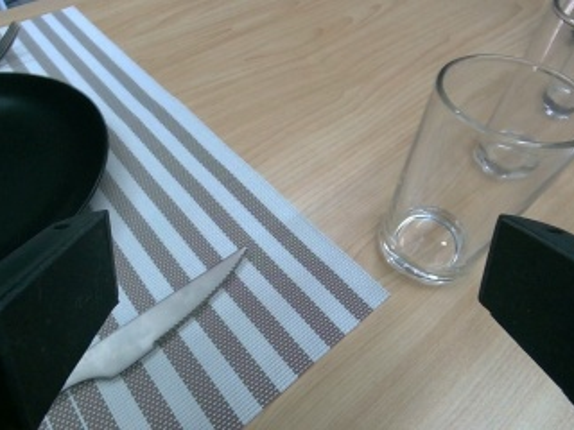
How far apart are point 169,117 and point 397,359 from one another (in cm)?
24.3

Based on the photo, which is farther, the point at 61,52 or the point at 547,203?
the point at 61,52

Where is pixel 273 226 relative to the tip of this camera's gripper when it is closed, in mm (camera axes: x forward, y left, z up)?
(136, 11, 0)

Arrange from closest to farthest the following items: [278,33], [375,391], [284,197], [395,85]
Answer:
1. [375,391]
2. [284,197]
3. [395,85]
4. [278,33]

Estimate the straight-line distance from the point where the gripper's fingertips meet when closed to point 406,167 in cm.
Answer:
10.8

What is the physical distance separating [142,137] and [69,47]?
16.5 centimetres

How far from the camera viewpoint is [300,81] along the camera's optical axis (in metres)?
0.351

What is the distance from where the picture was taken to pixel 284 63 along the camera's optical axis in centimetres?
36.8

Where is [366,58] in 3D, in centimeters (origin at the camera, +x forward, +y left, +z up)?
(38.0, -7.6, 15.1)

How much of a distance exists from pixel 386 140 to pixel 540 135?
0.129m

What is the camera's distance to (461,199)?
0.570ft

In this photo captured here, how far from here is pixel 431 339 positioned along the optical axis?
212 mm

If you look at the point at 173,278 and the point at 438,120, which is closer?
the point at 438,120

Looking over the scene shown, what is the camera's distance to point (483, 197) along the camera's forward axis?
0.551ft

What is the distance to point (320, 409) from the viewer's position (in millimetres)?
187

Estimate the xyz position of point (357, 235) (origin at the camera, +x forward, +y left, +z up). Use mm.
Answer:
(251, -44, -13)

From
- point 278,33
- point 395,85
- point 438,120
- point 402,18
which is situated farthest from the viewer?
point 402,18

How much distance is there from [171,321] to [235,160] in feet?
0.427

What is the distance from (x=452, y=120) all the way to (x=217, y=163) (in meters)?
0.172

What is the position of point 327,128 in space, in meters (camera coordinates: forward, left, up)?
(0.314, -0.032, 0.069)

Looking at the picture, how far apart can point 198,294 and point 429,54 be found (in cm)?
32.7

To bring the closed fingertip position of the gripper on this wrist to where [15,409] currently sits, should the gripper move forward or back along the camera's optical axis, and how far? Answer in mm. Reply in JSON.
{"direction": "back", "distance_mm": 58}

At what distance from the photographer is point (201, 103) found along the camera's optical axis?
325 millimetres

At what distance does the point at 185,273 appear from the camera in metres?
0.226

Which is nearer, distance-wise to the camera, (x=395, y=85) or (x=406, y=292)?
(x=406, y=292)

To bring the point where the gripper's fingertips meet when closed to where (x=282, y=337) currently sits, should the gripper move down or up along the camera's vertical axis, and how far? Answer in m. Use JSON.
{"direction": "down", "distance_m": 0.057}

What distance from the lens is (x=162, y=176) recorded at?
0.892 ft
